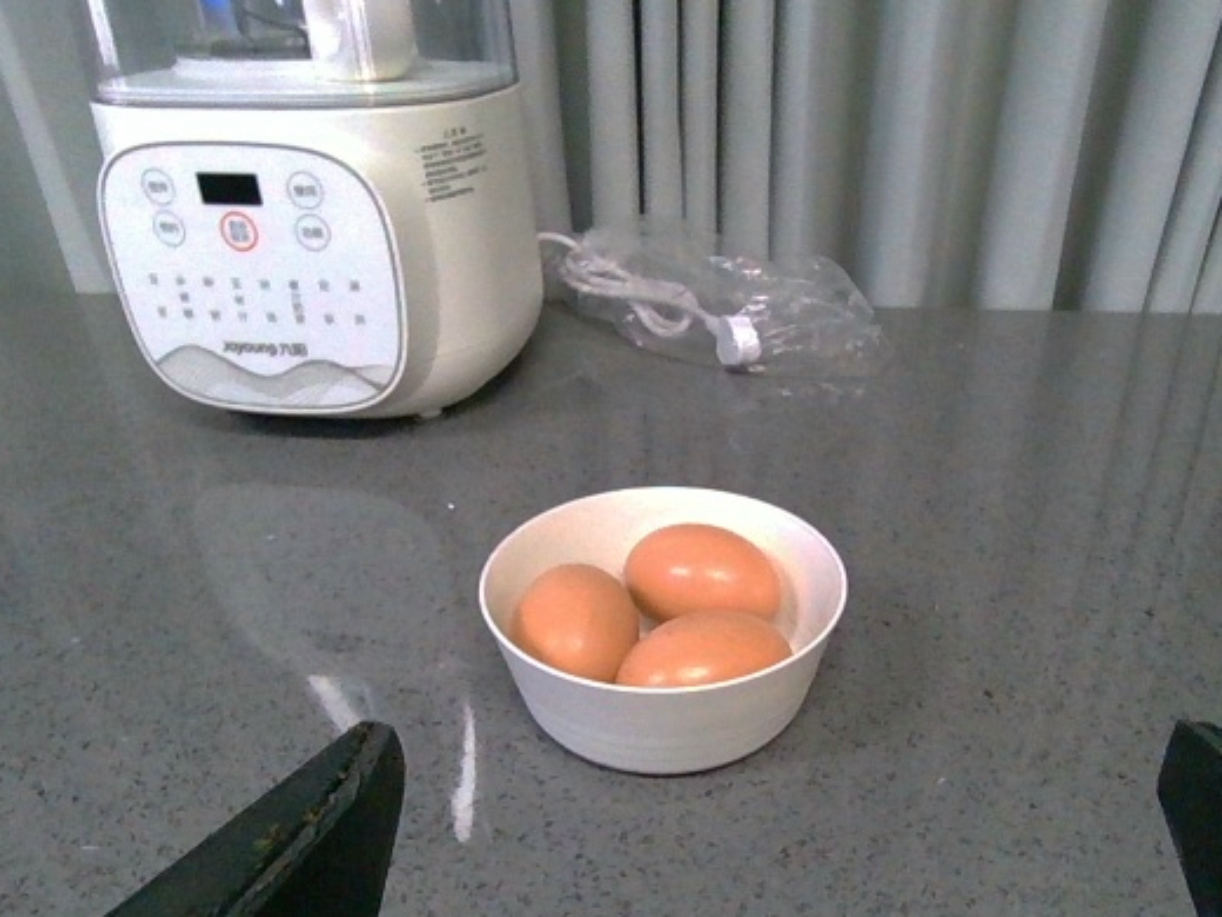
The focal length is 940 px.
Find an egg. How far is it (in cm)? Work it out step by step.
Location: (574, 621)
Edge pixels: (525, 592), (633, 646)
Span in pixels = sqrt((633 - 525)**2 + (646 - 592)**2) = 121 px
Physical span ~ 4.0 cm
Depth = focal length * physical span / span in pixels = 940 * 4.0 / 121 = 31.1 cm
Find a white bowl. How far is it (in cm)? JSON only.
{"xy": [621, 727], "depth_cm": 26.9}
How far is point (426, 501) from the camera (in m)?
0.443
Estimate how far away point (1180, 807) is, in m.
0.097
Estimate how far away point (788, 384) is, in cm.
58.1
